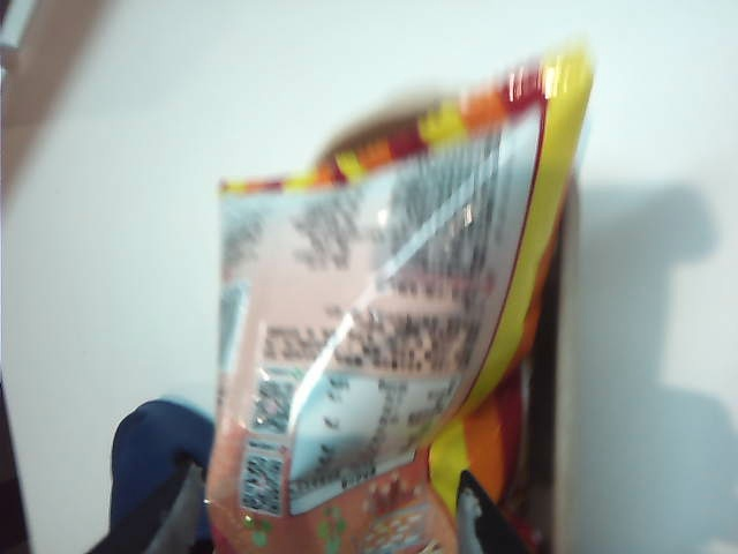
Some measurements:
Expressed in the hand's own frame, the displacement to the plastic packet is 10 mm right, 18 mm up and 46 mm forward.
